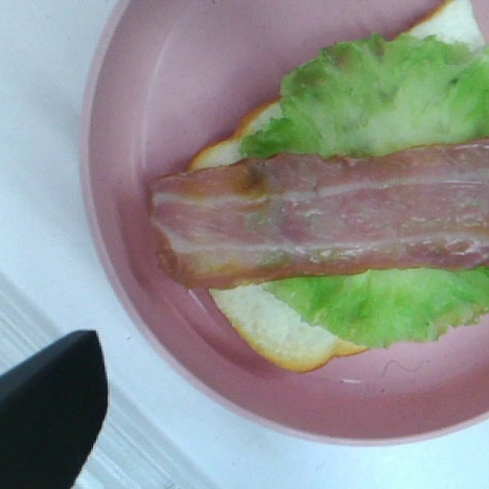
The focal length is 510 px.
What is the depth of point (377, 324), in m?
0.197
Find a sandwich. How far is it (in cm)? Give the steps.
Position in the image: (375, 208)
Endpoints: (281, 84), (447, 328)
Size in pixels = sqrt((447 - 281)^2 + (328 - 84)^2) = 295 px
True size: about 11.1 cm
Distance from the camera = focal length * true size / size in pixels = 510 * 11.1 / 295 = 19.2 cm
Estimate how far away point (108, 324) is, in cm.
21.3
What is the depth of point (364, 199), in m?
0.175
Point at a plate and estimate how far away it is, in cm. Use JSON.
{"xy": [183, 67], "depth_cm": 19.3}
